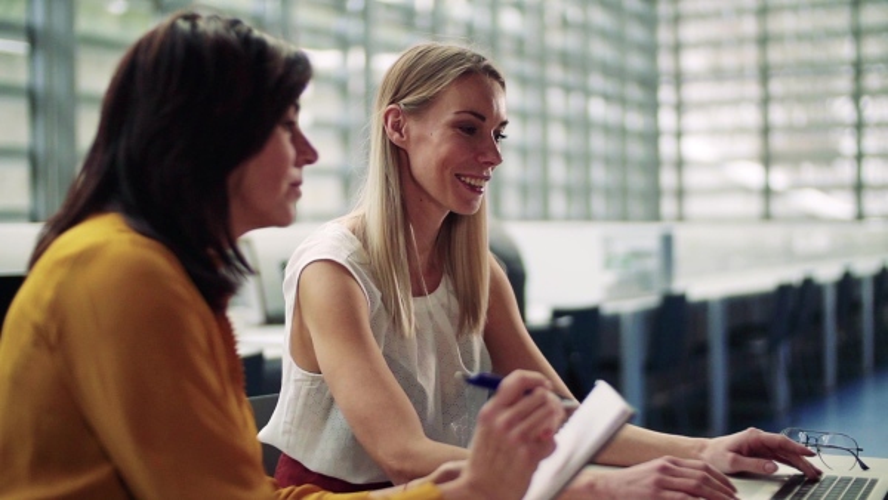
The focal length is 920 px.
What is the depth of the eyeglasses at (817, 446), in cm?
132.1
